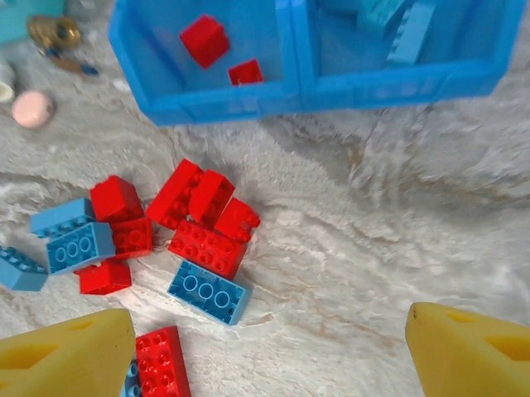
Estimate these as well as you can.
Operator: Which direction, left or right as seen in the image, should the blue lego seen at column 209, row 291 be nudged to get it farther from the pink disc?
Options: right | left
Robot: right
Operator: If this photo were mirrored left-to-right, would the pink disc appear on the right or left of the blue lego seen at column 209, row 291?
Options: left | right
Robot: right
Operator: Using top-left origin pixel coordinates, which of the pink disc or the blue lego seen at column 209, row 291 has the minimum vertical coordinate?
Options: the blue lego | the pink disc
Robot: the pink disc
